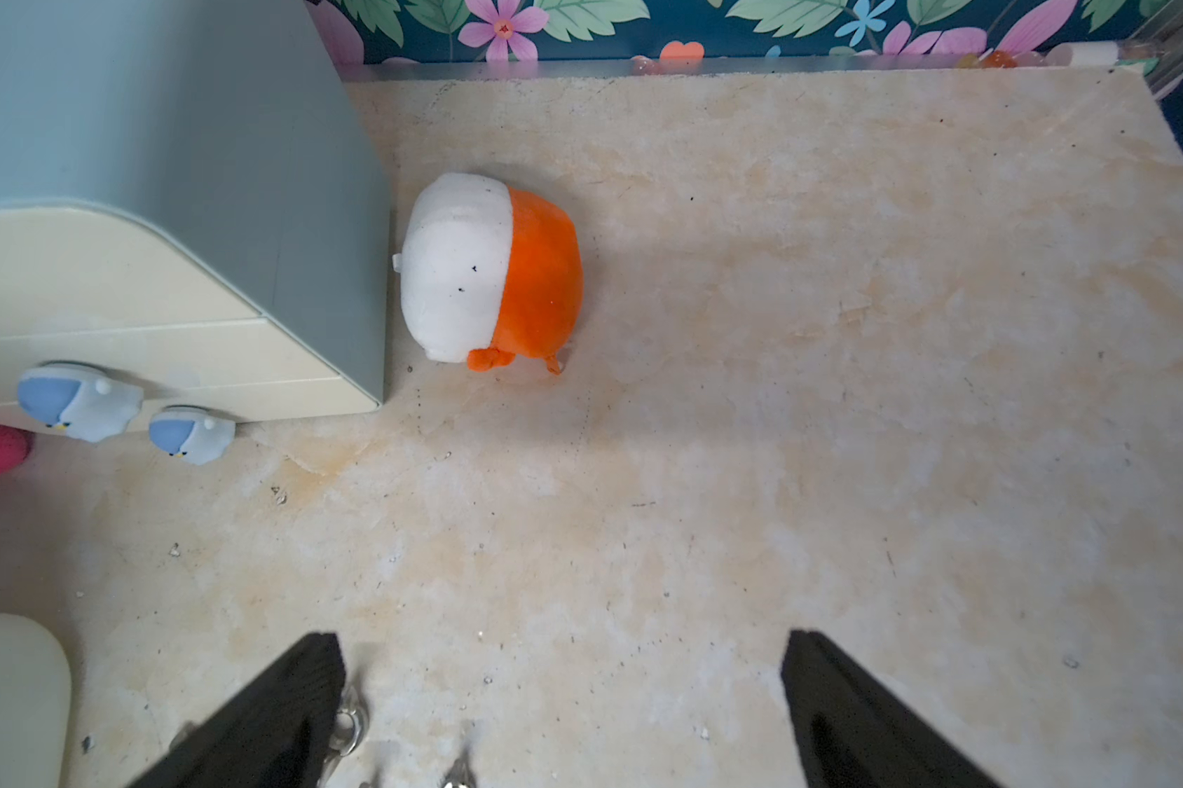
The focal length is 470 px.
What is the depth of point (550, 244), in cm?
22.9
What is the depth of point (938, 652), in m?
0.22
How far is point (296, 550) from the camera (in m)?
0.24
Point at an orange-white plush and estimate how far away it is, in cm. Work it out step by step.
Pixel: (488, 262)
Edge pixels: (401, 252), (581, 303)
Size in pixels = sqrt((581 - 401)^2 + (303 - 252)^2) = 187 px
True size: about 9.0 cm
Distance from the camera = focal length * true size / size in pixels = 470 * 9.0 / 187 = 22.6 cm
